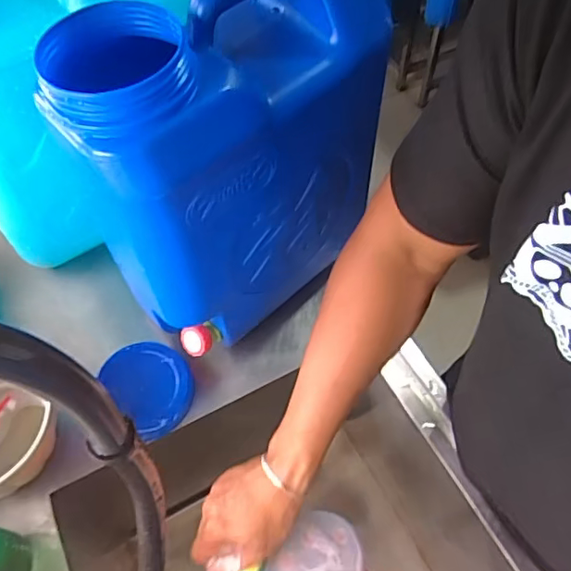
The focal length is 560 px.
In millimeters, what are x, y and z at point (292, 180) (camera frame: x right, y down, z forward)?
(7, -104, 550)

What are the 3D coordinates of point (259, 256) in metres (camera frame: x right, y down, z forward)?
(-0.028, -0.031, 0.600)

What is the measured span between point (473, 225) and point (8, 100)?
1.533 ft

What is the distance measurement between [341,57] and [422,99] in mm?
1741

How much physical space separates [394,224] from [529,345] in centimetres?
14.7

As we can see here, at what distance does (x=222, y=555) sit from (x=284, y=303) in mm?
310

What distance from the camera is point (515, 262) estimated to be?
329 mm

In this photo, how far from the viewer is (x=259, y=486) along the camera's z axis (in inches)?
21.18

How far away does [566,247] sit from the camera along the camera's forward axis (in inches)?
11.54

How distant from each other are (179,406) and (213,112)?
38.1cm

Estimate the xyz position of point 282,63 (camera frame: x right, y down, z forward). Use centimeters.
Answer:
(-0.3, -19.8, 49.1)

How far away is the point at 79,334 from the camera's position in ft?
2.545

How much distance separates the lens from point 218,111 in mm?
443

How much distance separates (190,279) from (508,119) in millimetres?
345

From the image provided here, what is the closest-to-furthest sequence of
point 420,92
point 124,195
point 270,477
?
point 124,195, point 270,477, point 420,92

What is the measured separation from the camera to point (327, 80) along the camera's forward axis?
507 millimetres

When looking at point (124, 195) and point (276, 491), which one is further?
point (276, 491)

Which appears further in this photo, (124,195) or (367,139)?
(367,139)

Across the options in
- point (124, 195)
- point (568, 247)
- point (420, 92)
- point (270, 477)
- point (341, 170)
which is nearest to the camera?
point (568, 247)

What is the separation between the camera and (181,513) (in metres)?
0.941

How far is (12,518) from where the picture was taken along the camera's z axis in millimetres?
644

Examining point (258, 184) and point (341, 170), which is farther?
point (341, 170)

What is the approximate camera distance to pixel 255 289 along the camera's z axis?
0.648 metres
